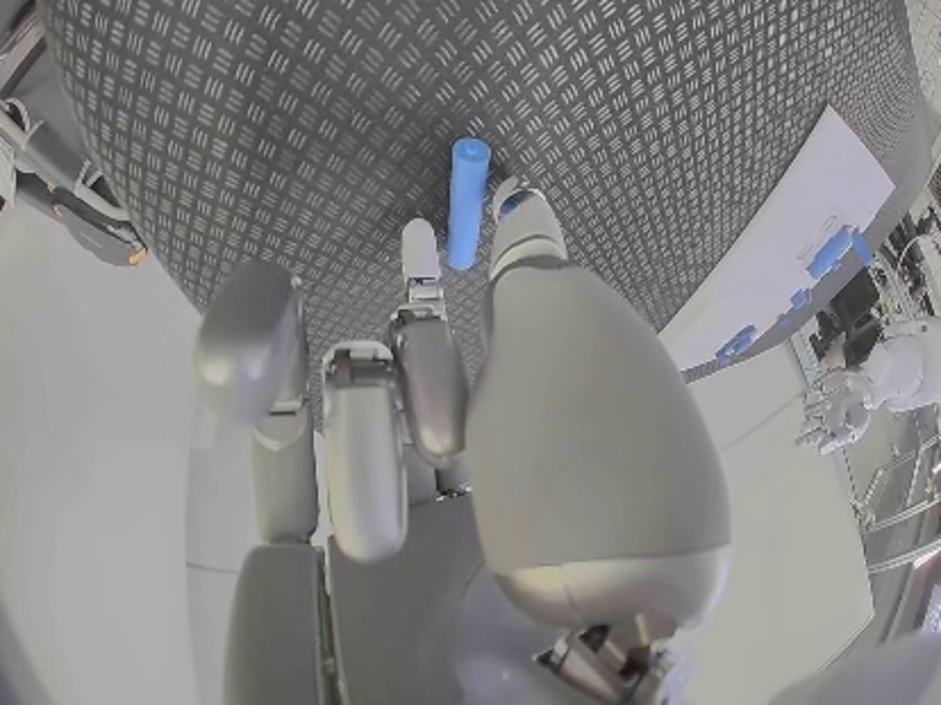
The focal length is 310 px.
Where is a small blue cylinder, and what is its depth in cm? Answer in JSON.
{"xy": [467, 203], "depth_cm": 11.9}
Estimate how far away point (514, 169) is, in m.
0.128
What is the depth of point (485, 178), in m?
0.113
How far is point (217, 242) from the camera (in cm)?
10.8
